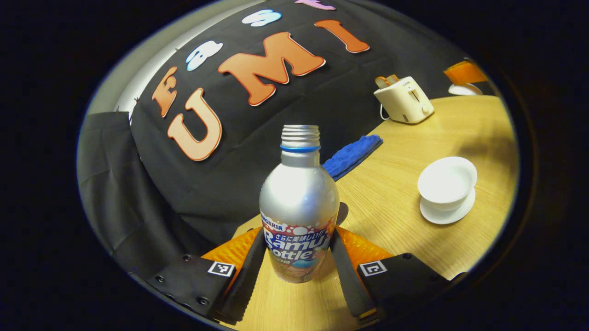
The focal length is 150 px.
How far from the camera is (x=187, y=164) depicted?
1.882ft

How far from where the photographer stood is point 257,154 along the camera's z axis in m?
0.57

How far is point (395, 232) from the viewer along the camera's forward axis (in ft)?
0.48

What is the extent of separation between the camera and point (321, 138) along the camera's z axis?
555mm

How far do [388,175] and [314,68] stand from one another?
504 millimetres

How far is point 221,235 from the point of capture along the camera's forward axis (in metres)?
0.69

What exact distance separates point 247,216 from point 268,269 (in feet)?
1.51

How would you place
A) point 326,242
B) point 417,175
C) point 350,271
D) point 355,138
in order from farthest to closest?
point 355,138, point 417,175, point 326,242, point 350,271

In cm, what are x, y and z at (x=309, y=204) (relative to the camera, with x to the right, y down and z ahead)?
(0.9, 2.6, 8.7)

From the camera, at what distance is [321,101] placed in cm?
50.4

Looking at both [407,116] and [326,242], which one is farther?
[407,116]

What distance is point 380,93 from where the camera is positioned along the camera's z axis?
0.39 meters

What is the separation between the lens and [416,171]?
0.693 feet

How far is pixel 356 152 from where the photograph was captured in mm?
432

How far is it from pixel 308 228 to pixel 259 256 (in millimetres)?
54

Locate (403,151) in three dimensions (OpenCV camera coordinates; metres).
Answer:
(0.275, -0.045, 0.295)

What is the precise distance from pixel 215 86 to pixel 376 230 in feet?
2.47

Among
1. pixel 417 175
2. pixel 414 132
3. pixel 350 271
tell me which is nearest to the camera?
pixel 350 271

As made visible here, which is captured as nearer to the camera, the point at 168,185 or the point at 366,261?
the point at 366,261

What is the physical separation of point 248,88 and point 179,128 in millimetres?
411

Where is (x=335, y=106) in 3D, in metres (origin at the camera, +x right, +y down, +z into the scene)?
(0.162, -0.272, 0.513)

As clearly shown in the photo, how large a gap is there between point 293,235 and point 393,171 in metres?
0.29

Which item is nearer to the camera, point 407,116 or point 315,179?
point 315,179
